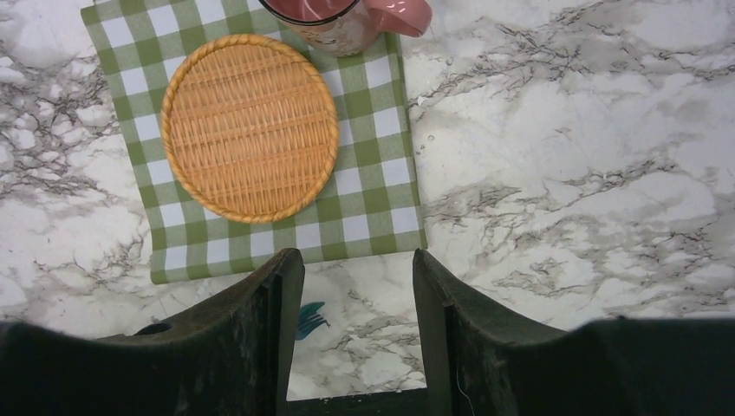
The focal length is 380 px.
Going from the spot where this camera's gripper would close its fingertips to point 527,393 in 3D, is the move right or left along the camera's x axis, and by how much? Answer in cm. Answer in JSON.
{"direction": "right", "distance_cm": 2.5}

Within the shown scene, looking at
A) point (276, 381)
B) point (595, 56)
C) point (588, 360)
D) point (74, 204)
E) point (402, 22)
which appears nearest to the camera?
point (588, 360)

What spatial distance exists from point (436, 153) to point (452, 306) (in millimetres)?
299

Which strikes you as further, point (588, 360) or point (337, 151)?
point (337, 151)

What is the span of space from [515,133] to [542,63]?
66 millimetres

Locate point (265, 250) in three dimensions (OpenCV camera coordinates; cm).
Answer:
(-10.8, 4.2, 39.0)

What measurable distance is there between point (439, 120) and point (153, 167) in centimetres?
30.5

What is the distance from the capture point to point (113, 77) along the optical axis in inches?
15.24

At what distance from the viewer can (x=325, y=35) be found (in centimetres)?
27.3

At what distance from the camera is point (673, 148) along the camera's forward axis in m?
0.346

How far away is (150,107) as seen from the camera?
15.33 inches

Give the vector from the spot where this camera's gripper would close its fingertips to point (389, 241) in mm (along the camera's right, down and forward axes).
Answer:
(25, 12, 228)

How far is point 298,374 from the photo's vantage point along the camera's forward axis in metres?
0.439

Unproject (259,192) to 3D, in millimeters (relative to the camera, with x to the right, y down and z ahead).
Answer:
(-111, -18, 381)

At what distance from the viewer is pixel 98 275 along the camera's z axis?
1.448 feet

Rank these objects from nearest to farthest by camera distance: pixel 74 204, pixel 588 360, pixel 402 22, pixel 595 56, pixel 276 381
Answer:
pixel 588 360
pixel 276 381
pixel 402 22
pixel 595 56
pixel 74 204

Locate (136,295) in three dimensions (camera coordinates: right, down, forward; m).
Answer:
(-0.276, 0.102, 0.441)

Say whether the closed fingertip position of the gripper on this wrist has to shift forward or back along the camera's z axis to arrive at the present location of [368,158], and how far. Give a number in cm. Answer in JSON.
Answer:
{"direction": "forward", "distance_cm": 22.1}

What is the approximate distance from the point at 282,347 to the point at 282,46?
30.1cm

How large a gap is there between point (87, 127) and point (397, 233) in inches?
13.96

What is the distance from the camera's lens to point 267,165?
377mm

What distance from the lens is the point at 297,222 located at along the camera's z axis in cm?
39.1

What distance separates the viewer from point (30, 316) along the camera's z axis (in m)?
0.463

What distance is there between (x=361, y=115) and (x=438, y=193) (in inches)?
4.24

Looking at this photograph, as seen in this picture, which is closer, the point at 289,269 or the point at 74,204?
the point at 289,269

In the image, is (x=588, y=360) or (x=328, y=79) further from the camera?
(x=328, y=79)

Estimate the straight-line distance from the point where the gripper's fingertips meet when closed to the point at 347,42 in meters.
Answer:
0.216
